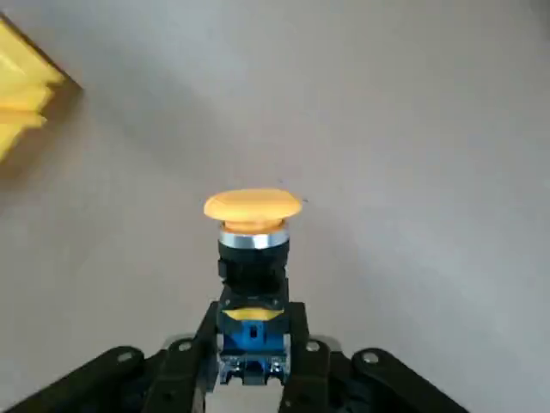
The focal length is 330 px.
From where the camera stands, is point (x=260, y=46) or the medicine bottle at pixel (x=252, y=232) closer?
The medicine bottle at pixel (x=252, y=232)
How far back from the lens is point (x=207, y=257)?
36.2 cm
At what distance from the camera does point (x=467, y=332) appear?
37.4 cm
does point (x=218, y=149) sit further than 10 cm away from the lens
Yes
